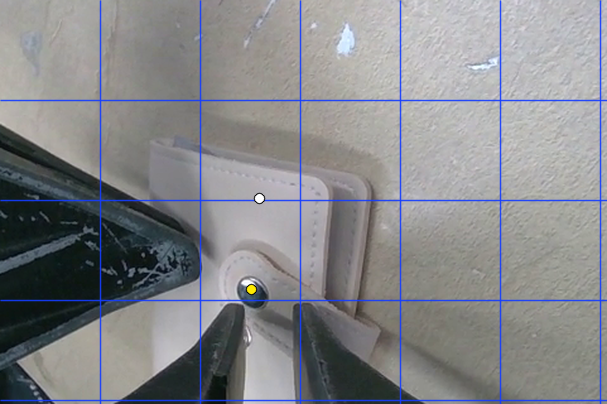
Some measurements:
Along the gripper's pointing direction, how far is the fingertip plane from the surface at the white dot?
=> 1.1 in
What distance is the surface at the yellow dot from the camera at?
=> 6.2 in
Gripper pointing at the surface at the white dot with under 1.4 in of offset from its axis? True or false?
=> true
